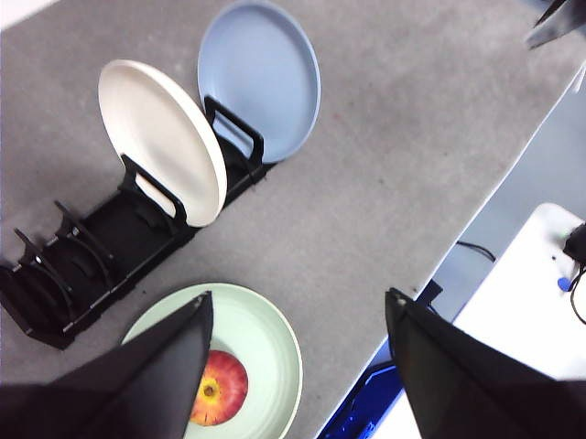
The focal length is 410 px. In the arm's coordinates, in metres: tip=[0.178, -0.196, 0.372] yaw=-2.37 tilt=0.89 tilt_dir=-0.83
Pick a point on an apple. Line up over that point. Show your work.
Apple: at (219, 389)
Where the gripper would land: (289, 414)
Error right in the image: about -0.067 m
Error up in the image: about 0.017 m
Image right, in the arm's axes = (cos(yaw), sin(yaw)) = (cos(-2.37), sin(-2.37)) = (-0.717, -0.697)
Image up, in the arm's axes = (-sin(yaw), cos(yaw)) = (0.697, -0.717)
Move = error right * image right + error up * image up = -0.067 * (-0.717, -0.697) + 0.017 * (0.697, -0.717) = (0.060, 0.035) m
New position = tip + move = (0.178, -0.196) + (0.060, 0.035) = (0.238, -0.161) m
Distance to move = sqrt(0.060^2 + 0.035^2) = 0.069 m
Lined up to begin with (within 0.02 m)? 0.069 >= 0.02, so no
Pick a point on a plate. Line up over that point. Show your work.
Plate: at (266, 344)
Where the gripper would land: (289, 414)
Error right in the image: about -0.026 m
Error up in the image: about 0.073 m
Image right, in the arm's axes = (cos(yaw), sin(yaw)) = (cos(-2.37), sin(-2.37)) = (-0.717, -0.697)
Image up, in the arm's axes = (-sin(yaw), cos(yaw)) = (0.697, -0.717)
Move = error right * image right + error up * image up = -0.026 * (-0.717, -0.697) + 0.073 * (0.697, -0.717) = (0.070, -0.034) m
New position = tip + move = (0.178, -0.196) + (0.070, -0.034) = (0.248, -0.230) m
Distance to move = sqrt(0.070^2 + (-0.034)^2) = 0.078 m
Lined up to begin with (within 0.02 m)? 0.078 >= 0.02, so no
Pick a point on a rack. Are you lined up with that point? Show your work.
Rack: at (102, 255)
Where the gripper would land: (289, 414)
Error right in the image: about -0.204 m
Error up in the image: about 0.151 m
Image right, in the arm's axes = (cos(yaw), sin(yaw)) = (cos(-2.37), sin(-2.37)) = (-0.717, -0.697)
Image up, in the arm's axes = (-sin(yaw), cos(yaw)) = (0.697, -0.717)
Move = error right * image right + error up * image up = -0.204 * (-0.717, -0.697) + 0.151 * (0.697, -0.717) = (0.252, 0.034) m
New position = tip + move = (0.178, -0.196) + (0.252, 0.034) = (0.430, -0.162) m
Distance to move = sqrt(0.252^2 + 0.034^2) = 0.254 m
Lined up (within 0.02 m)? 0.254 >= 0.02, so no
